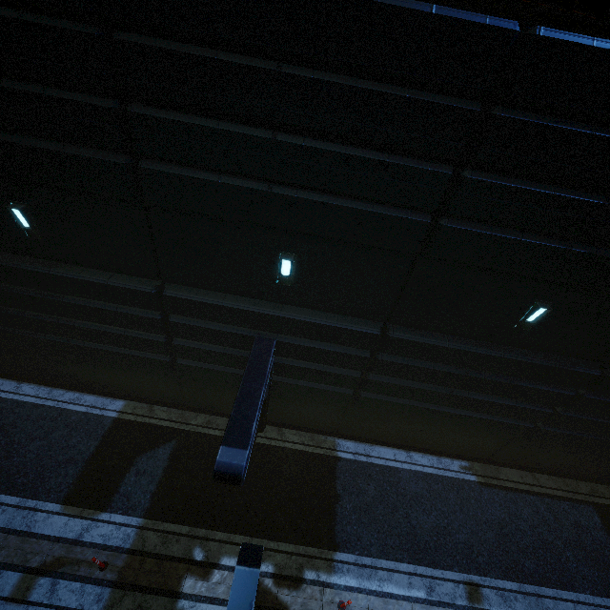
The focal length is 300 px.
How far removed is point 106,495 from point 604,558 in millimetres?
16229

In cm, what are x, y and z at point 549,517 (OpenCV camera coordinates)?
(866, 751, 1080)

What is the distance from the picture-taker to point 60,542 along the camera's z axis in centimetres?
838

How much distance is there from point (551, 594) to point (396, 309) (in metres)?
10.1

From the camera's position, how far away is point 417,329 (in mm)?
8250

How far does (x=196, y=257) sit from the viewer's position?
24.0 ft

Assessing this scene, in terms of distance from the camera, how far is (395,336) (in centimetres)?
801

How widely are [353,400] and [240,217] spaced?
23.5 feet

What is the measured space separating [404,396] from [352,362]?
230 centimetres

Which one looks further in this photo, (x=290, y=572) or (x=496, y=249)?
(x=290, y=572)

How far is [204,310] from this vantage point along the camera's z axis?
8109mm

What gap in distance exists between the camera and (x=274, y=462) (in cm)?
1077

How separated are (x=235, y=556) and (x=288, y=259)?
8.56m

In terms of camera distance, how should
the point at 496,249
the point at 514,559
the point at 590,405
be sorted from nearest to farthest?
the point at 496,249 < the point at 590,405 < the point at 514,559

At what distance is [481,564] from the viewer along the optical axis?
945 centimetres

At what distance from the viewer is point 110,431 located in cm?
1073

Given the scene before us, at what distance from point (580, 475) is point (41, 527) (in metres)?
18.6

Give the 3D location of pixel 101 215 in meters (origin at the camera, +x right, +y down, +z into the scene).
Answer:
(-4.58, -2.01, 6.86)

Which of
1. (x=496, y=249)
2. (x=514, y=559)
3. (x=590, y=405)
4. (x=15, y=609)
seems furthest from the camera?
(x=514, y=559)

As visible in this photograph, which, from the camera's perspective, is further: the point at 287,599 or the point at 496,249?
the point at 287,599

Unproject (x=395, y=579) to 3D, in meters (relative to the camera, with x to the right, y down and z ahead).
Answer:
(2.62, 7.97, 8.87)

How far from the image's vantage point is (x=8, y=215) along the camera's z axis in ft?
23.4

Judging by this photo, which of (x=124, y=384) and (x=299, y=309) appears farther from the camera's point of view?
(x=124, y=384)
